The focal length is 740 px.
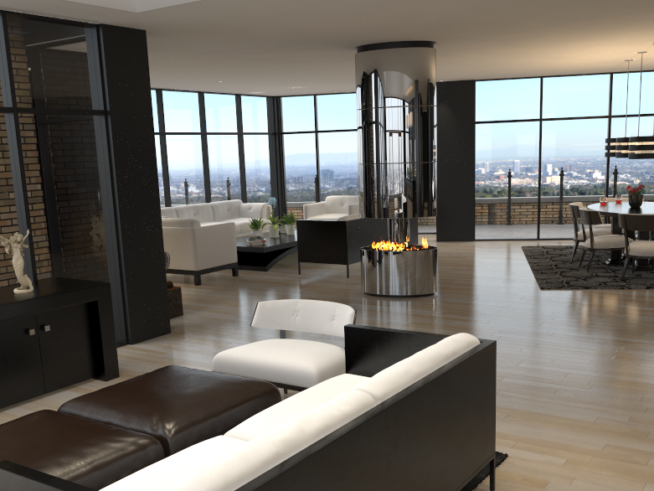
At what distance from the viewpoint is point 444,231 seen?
1313cm

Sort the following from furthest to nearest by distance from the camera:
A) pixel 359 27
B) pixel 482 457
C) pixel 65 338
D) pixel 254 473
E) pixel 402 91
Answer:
pixel 402 91 > pixel 359 27 > pixel 65 338 > pixel 482 457 > pixel 254 473

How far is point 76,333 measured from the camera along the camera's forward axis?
5387mm

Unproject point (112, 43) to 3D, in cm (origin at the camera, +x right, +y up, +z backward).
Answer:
(-180, 169, -637)

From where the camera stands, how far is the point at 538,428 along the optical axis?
4.26 m

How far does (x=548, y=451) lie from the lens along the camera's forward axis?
12.9 ft

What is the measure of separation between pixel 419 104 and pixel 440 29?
3.08ft

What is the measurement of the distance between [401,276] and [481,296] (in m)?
0.92

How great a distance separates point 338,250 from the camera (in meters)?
9.76

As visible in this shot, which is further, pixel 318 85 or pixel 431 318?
pixel 318 85

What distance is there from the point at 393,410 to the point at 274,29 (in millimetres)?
5055

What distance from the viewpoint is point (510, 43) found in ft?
27.5

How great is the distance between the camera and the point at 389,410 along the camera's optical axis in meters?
2.56

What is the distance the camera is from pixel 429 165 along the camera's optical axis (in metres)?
8.13

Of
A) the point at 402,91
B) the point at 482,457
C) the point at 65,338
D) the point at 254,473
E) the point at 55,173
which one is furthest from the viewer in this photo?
the point at 402,91

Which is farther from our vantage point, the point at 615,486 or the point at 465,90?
the point at 465,90

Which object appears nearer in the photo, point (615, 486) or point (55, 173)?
point (615, 486)

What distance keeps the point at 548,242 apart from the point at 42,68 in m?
9.01

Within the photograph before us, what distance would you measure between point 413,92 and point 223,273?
4.02 meters

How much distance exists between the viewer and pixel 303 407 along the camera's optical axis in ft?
10.7

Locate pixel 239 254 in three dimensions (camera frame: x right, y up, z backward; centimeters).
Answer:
(-132, -14, -1114)

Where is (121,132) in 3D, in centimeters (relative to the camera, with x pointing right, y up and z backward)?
(-177, 96, -646)

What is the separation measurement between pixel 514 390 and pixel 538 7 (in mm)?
3278
